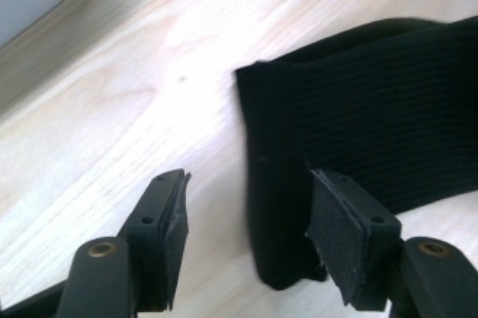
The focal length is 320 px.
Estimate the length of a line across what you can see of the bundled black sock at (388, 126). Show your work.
Actual size ≈ 8.3 cm
Opposite edges: (363, 27), (410, 208)
Size in the image = √((410 − 363)² + (208 − 27)²) = 187 px
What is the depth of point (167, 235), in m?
0.078
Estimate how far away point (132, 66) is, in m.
0.148
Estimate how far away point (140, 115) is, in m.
0.147
